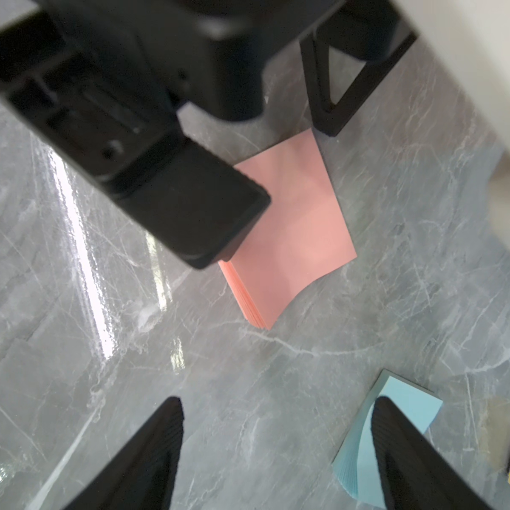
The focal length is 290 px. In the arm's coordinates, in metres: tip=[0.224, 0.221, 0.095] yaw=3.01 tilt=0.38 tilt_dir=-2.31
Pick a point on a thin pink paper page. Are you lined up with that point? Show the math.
Thin pink paper page: at (296, 245)
Going straight down, the gripper lands at: (253, 327)
Offset right in the image ≈ 0.027 m
Offset up in the image ≈ 0.041 m
Image right, in the arm's axes = (cos(yaw), sin(yaw)) = (cos(3.01), sin(3.01)) = (-0.991, 0.131)
Image up, in the arm's axes = (-sin(yaw), cos(yaw)) = (-0.131, -0.991)
Move = offset right × image right + offset up × image up = 0.027 × (-0.991, 0.131) + 0.041 × (-0.131, -0.991) = (-0.032, -0.037) m
Goal = tip + move = (0.224, 0.221) + (-0.032, -0.037) = (0.192, 0.184) m
Distance to move = √((-0.032)² + (-0.037)²) = 0.049 m
Lined up (within 0.02 m)? 0.049 ≥ 0.02, so no
